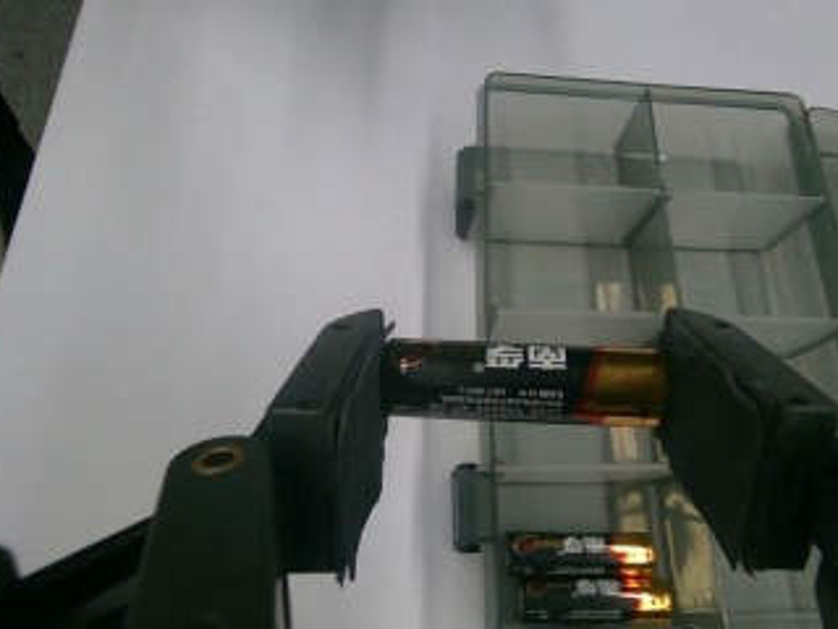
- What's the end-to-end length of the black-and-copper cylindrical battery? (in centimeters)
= 4.2
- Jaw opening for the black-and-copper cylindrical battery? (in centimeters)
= 1.1
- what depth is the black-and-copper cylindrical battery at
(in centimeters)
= 8.5
